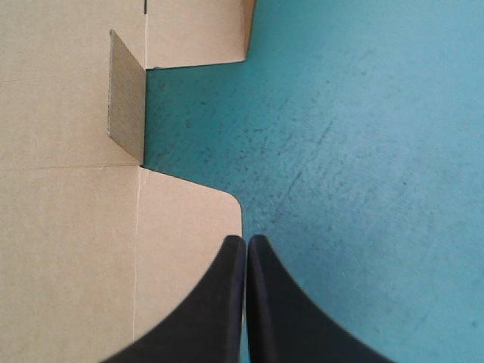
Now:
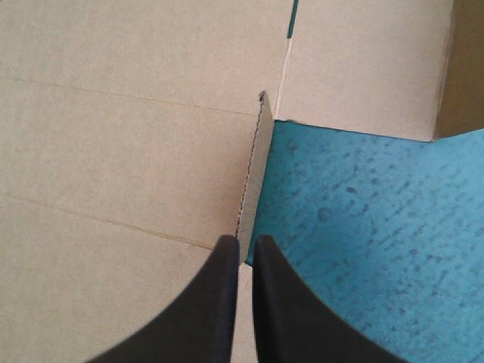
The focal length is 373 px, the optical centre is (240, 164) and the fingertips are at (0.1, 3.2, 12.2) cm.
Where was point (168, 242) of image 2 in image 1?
[87, 170]
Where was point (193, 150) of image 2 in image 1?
[94, 103]
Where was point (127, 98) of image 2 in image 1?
[39, 79]
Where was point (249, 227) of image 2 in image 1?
[137, 143]
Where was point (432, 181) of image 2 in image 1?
[249, 84]
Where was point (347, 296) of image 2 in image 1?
[213, 170]
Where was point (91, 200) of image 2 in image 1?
[25, 157]
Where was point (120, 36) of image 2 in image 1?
[27, 37]
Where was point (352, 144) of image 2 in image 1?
[198, 74]
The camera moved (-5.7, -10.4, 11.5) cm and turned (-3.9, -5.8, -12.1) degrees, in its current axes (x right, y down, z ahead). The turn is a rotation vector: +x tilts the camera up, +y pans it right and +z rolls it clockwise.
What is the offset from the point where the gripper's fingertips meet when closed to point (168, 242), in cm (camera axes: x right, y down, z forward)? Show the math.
Same point in image 1: (87, 170)
Lens distortion: small
With the camera's turn undone = (87, 170) rotated by (3.9, 5.8, 12.1) degrees = (133, 118)
Shift in y = 118 - 242 = -124 px
Pixels from centre = 118 - 164 = -46 px
Depth = (focal length * move down - pixels from centre * move ahead) / shift = (373 * (-10.4) - (-46) * 11.5) / (-124) = (-3879.2 - (-529)) / (-124) = -3350.2 / (-124) = 27.0 cm
Right of the camera = (x - centre x) * depth / focal length = (168 - 240) * 27.0 / 373 = -5.2 cm
Down from the camera = (y - centre y) * depth / focal length = (242 - 164) * 27.0 / 373 = 5.6 cm
From the fingertips = (right, down, depth) - fingertips = (-5.2, 5.6, 27.0) - (0.1, 3.2, 12.2) = (-5.3, 2.4, 14.8) cm
Would closing now pinch that exact spot? no
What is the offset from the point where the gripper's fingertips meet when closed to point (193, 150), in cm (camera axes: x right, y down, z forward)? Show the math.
Same point in image 1: (94, 103)
Lens distortion: small
With the camera's turn undone = (94, 103) rotated by (3.9, 5.8, 12.1) degrees = (152, 54)
Shift in y = 54 - 150 = -96 px
Pixels from centre = 54 - 164 = -110 px
Depth = (focal length * move down - pixels from centre * move ahead) / shift = (373 * (-10.4) - (-110) * 11.5) / (-96) = (-3879.2 - (-1265)) / (-96) = -2614.2 / (-96) = 27.2 cm
Right of the camera = (x - centre x) * depth / focal length = (193 - 240) * 27.2 / 373 = -3.4 cm
Down from the camera = (y - centre y) * depth / focal length = (150 - 164) * 27.2 / 373 = -1.0 cm
From the fingertips = (right, down, depth) - fingertips = (-3.4, -1.0, 27.2) - (0.1, 3.2, 12.2) = (-3.5, -4.2, 15.0) cm
Would closing now pinch that exact spot? no
